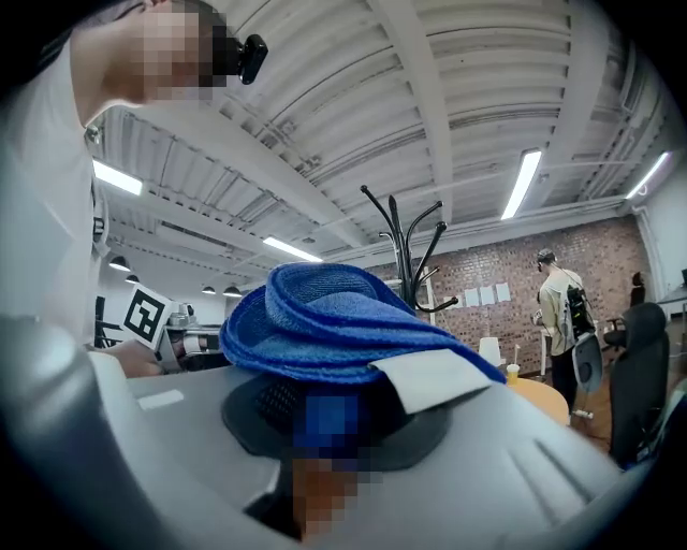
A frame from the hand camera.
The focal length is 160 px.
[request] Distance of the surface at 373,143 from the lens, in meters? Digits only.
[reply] 1.34
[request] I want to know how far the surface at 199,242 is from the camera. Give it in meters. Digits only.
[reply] 2.44
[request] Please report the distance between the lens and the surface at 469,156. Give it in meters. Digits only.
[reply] 1.30
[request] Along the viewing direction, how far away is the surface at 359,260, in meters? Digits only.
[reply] 3.42
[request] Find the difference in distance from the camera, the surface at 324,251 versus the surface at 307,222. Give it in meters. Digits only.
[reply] 1.21
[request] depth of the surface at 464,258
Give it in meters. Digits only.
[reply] 2.31
